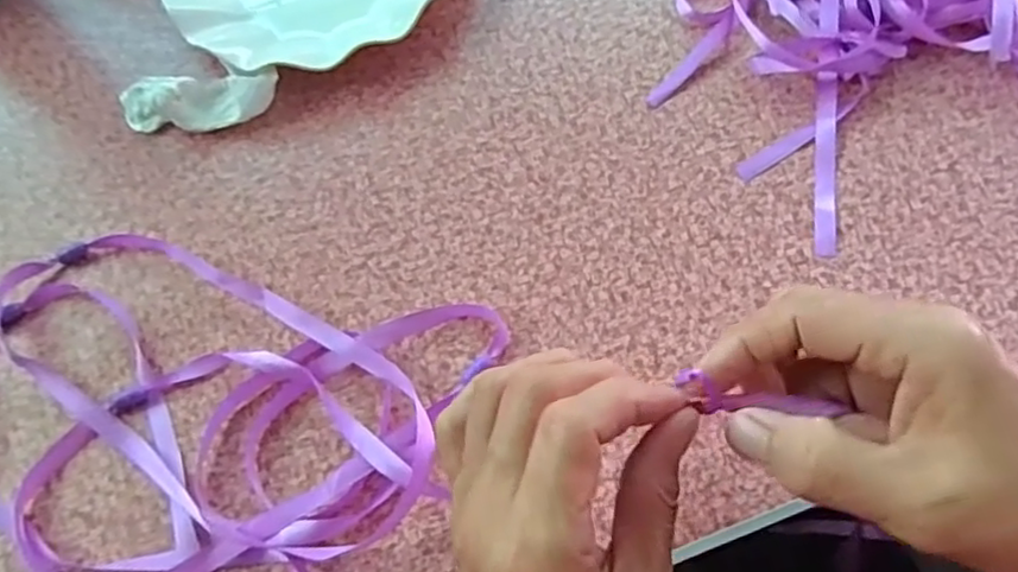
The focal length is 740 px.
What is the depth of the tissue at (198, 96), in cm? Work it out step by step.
Endpoints: (121, 106), (275, 93)
True size ~ 9.1 cm
Apparent size = sqrt((275 - 121)**2 + (106 - 93)**2) = 155 px
Distance = focal length * true size / apparent size = 740 * 9.1 / 155 = 43.4 cm
